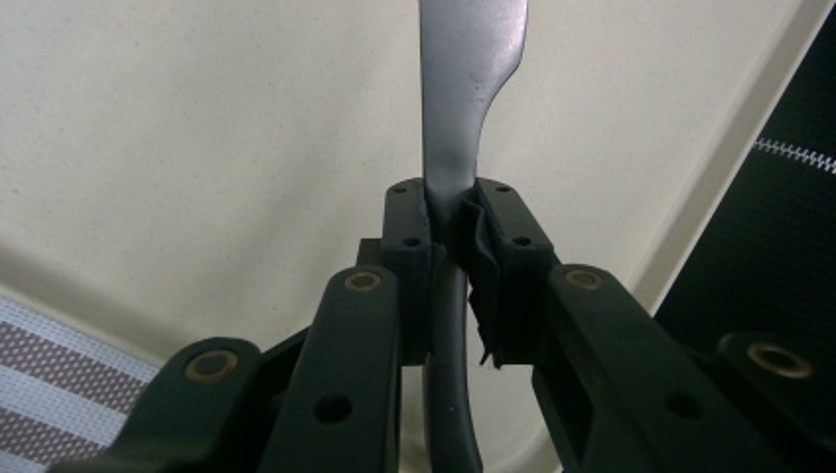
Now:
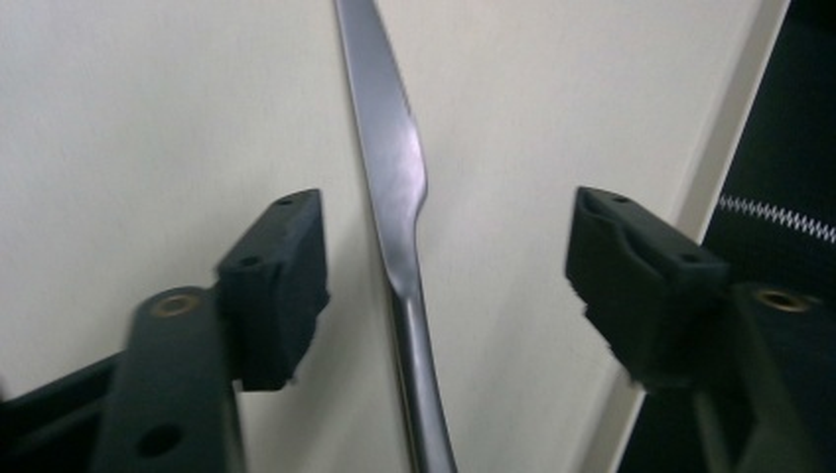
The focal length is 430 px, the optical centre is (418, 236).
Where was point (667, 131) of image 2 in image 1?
[714, 68]
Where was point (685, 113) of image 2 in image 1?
[736, 51]
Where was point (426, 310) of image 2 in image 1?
hidden
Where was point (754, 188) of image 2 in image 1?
[796, 133]
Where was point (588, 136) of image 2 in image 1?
[629, 67]
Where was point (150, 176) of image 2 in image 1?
[210, 69]
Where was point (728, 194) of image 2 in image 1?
[767, 137]
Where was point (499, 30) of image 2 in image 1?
out of view
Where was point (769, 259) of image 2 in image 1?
[799, 205]
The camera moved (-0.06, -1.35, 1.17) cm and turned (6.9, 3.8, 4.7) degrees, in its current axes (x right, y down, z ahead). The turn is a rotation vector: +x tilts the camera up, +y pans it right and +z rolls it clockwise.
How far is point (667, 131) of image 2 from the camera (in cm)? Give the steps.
Same point in image 1: (714, 68)
Lens distortion: small
With the camera's turn undone = (714, 68) rotated by (-6.9, -3.8, -4.7) degrees = (652, 110)
Shift in y = 110 - 131 = -21 px
Pixels from centre = 110 - 236 = -126 px
Depth = (focal length × move down - pixels from centre × move ahead) / shift = (430 × (-1.35) - (-126) × 1.17) / (-21) = (-580.5 - (-147.42)) / (-21) = -433.08 / (-21) = 20.6 cm
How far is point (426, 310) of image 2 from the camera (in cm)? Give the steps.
Same point in image 1: hidden, so can't triangulate
Depth by eye ≈ 15.1 cm
